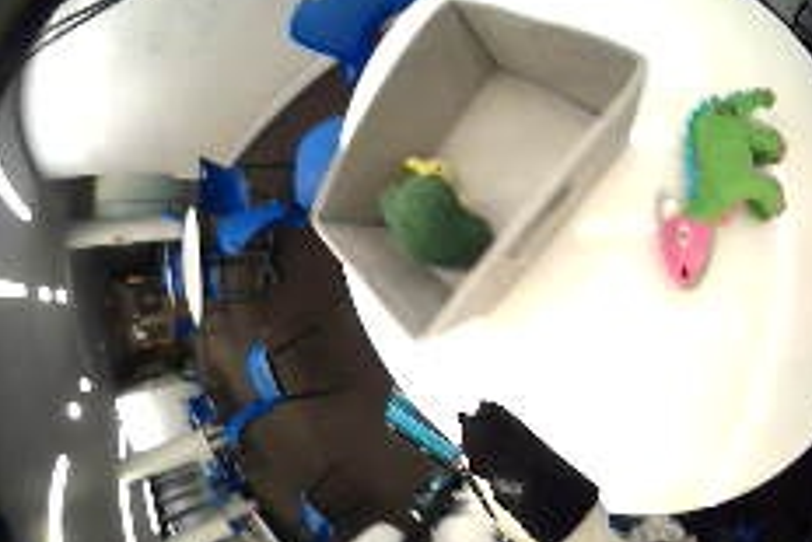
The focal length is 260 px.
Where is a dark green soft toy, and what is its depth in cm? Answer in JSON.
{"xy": [432, 225], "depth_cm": 29.0}
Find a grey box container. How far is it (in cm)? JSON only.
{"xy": [519, 99], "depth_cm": 30.8}
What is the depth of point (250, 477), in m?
4.375
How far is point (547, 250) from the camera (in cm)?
32.8
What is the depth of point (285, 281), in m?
2.297
